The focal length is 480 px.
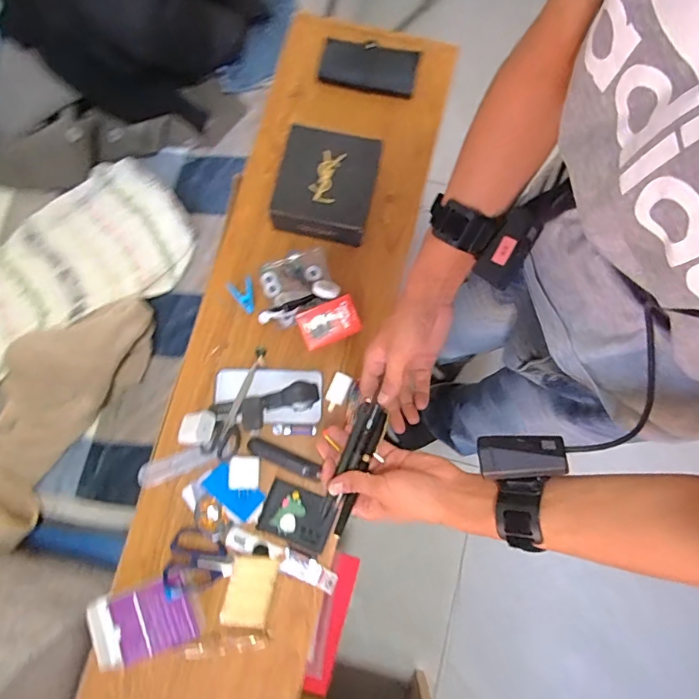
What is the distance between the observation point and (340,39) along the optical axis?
2.726 ft

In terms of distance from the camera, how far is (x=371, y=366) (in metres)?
0.51

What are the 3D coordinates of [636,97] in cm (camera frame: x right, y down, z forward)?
(15.2, -13.4, 25.6)

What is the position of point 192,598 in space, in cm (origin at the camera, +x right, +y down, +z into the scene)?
(-21.7, 34.4, 66.2)

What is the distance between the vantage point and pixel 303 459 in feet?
2.35

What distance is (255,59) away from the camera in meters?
1.05

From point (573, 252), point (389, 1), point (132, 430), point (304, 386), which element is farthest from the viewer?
point (389, 1)

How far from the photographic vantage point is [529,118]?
15.71 inches

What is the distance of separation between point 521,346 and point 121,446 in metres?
0.74

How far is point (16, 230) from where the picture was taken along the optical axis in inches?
38.66

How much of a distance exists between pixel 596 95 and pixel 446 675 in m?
1.47

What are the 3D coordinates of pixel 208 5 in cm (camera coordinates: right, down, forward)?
(-29.4, -71.4, 100.0)

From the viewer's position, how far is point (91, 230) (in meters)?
0.99

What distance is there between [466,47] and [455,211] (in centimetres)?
149.6

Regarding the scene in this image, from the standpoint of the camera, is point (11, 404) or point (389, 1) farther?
point (389, 1)

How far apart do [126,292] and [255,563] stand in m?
0.57

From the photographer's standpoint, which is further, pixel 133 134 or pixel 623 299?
pixel 133 134

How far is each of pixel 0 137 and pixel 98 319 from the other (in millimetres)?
481

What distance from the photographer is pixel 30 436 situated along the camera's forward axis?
0.87 meters

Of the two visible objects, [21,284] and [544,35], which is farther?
[21,284]

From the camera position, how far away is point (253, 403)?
0.73 meters

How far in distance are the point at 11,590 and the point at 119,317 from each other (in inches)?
17.78

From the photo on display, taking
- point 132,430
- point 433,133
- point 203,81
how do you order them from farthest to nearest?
point 203,81, point 132,430, point 433,133
